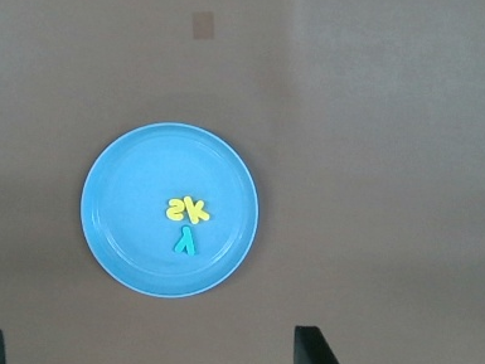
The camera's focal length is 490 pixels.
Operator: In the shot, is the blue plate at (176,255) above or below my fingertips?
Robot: Above
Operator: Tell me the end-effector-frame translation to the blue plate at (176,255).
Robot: Right 0.003 m / down 0.091 m / forward 0.397 m
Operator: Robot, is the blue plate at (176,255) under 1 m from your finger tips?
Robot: Yes
